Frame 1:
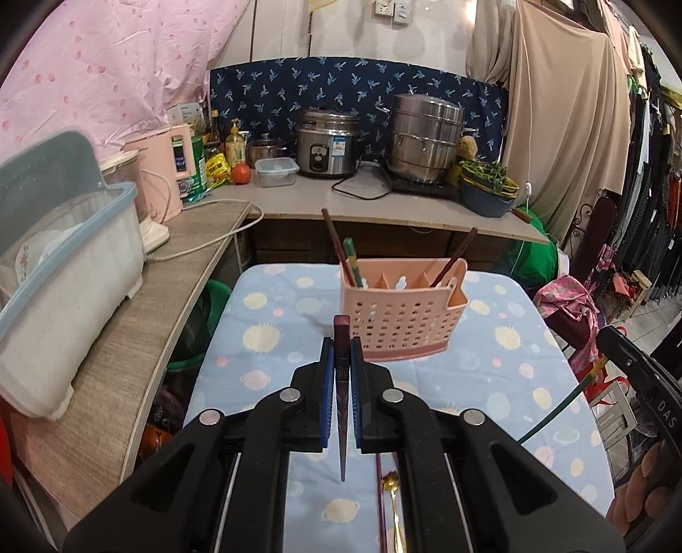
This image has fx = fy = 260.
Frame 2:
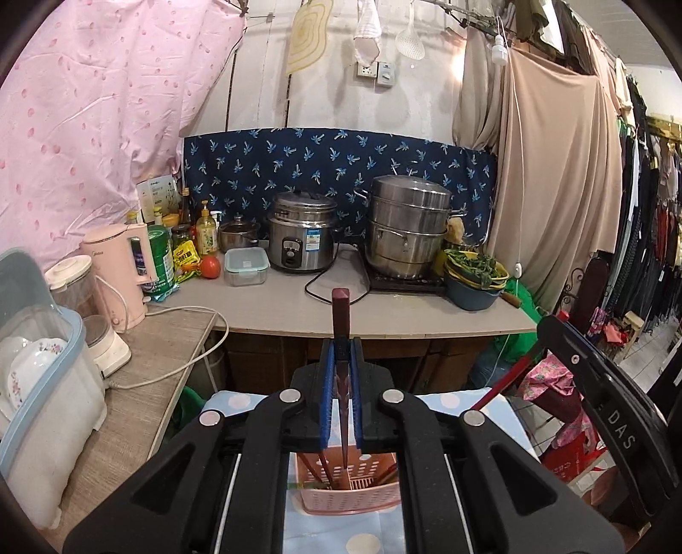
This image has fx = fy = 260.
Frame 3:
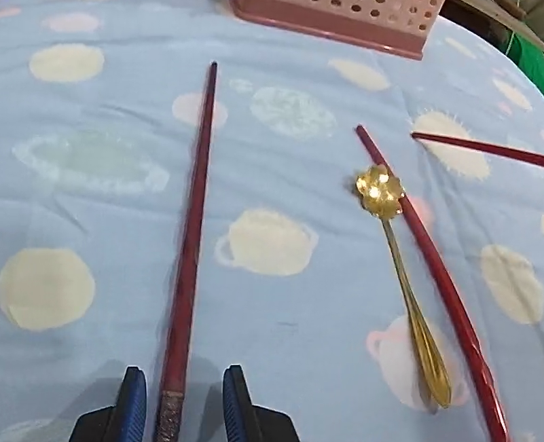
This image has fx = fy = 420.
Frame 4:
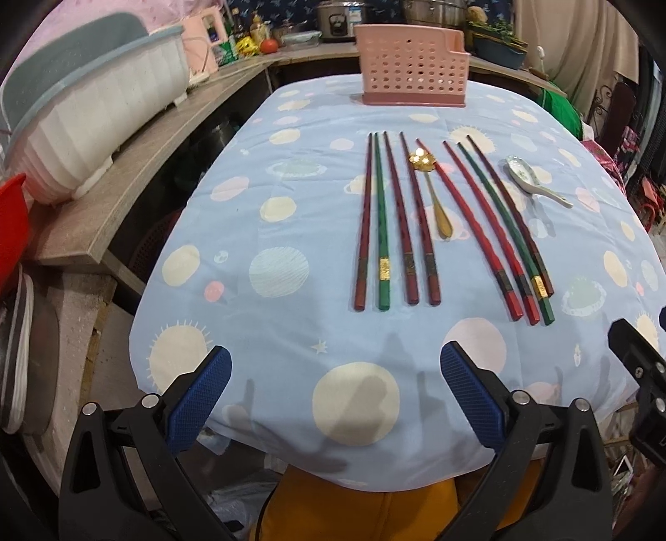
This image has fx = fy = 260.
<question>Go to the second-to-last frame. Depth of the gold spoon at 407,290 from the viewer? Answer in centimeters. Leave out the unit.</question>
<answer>17.8</answer>
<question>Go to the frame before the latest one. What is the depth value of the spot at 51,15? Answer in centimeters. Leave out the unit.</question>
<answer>25.7</answer>
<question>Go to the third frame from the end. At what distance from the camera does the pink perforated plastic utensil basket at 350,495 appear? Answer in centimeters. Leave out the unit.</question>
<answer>23.3</answer>
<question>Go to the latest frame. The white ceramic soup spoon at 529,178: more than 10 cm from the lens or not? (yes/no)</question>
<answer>yes</answer>
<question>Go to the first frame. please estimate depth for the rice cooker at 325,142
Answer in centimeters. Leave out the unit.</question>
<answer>85.1</answer>
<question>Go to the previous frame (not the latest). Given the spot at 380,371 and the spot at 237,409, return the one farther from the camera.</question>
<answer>spot at 380,371</answer>
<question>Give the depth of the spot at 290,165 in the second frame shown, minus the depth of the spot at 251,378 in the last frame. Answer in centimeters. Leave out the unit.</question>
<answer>86.0</answer>
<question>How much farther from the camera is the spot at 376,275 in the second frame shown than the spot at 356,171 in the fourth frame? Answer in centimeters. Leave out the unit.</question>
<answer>63.0</answer>
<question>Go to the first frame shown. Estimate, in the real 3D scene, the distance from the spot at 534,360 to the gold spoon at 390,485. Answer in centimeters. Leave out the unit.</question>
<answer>35.0</answer>
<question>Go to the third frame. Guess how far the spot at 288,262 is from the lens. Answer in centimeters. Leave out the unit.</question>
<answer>16.8</answer>
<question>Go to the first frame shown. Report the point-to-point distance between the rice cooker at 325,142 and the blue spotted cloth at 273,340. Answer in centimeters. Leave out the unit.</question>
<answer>73.4</answer>
